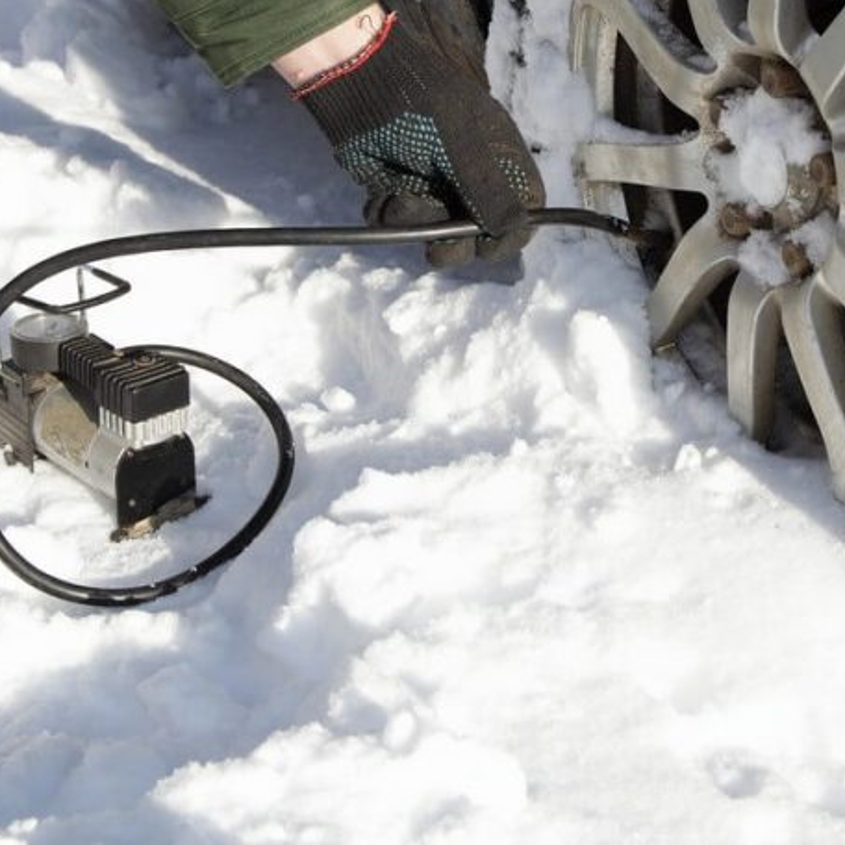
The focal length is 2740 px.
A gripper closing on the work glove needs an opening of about 0.1 metres.
